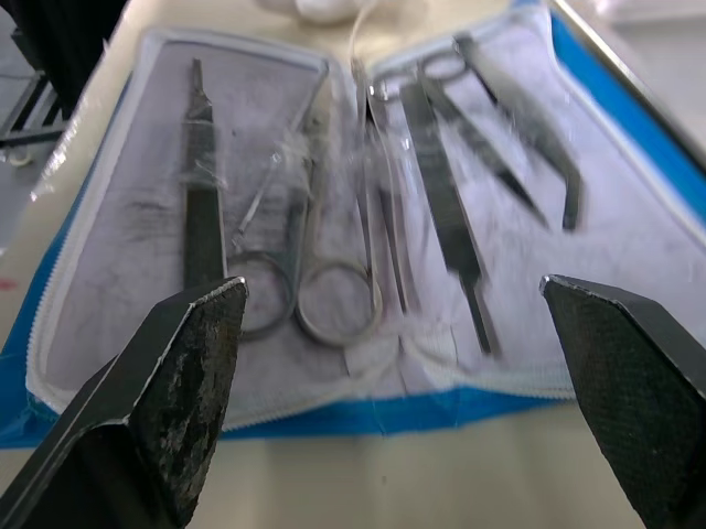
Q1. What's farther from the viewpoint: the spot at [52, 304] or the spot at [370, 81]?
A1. The spot at [370, 81] is more distant.

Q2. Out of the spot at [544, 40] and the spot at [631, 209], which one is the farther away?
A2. I'd go with the spot at [544, 40].

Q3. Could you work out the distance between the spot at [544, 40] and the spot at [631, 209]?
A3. About 0.104 metres.

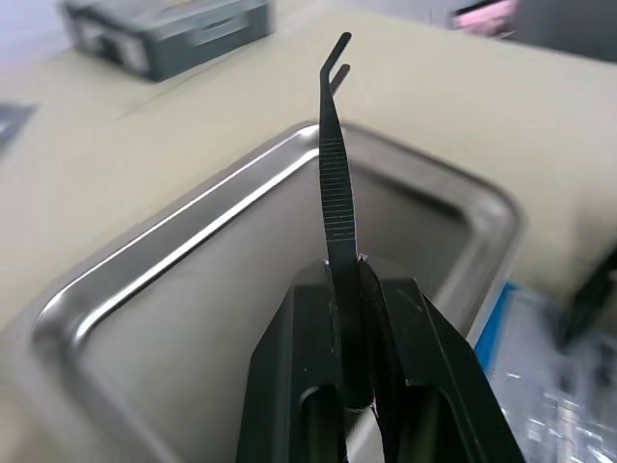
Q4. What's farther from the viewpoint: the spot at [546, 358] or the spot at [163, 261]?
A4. The spot at [163, 261] is more distant.

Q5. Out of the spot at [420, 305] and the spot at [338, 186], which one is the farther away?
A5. I'd go with the spot at [338, 186].

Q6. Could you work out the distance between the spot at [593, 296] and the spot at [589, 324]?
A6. About 0.017 metres.

